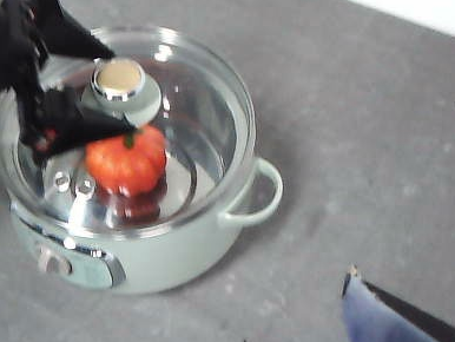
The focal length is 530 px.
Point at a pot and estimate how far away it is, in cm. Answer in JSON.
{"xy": [162, 258], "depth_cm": 46.0}
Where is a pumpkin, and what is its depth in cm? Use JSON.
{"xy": [127, 162], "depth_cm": 50.8}
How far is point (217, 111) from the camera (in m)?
0.534
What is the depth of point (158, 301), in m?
0.536
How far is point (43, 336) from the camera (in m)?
0.521
